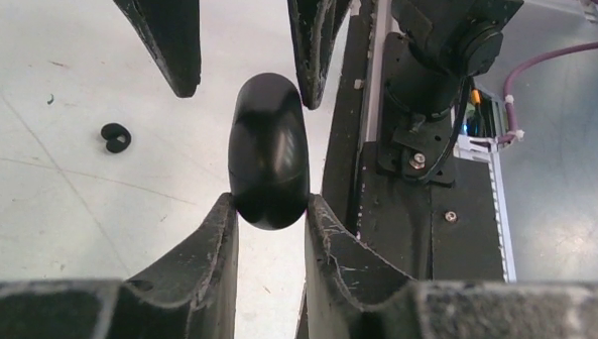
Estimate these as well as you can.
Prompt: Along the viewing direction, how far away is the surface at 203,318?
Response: 71 millimetres.

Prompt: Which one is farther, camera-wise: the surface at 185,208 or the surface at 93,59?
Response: The surface at 93,59.

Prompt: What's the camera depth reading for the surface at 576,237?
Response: 380 millimetres.

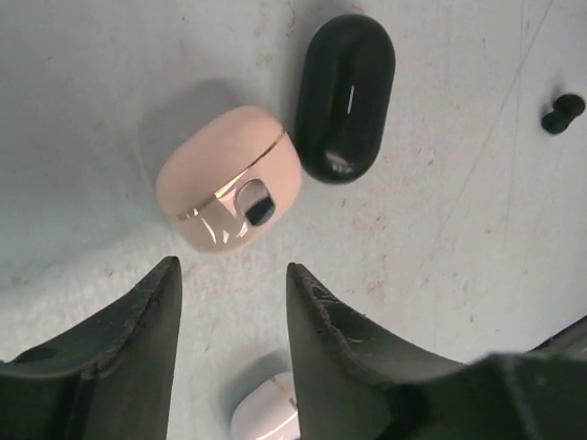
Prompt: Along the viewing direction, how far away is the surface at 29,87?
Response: 129 millimetres.

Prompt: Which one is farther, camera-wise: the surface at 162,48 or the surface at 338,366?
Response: The surface at 162,48.

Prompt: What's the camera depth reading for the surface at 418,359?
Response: 76 millimetres.

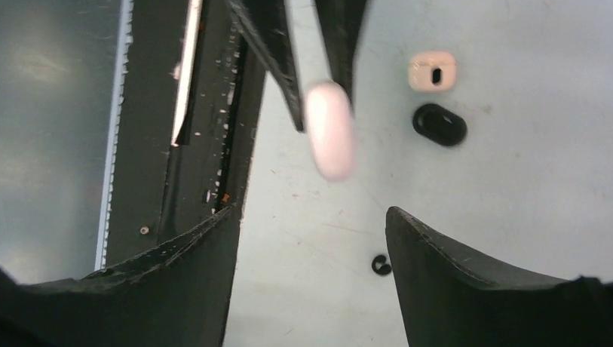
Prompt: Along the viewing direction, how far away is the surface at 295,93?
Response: 170 millimetres.

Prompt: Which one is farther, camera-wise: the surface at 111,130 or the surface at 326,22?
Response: The surface at 111,130.

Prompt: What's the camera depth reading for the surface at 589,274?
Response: 421 millimetres.

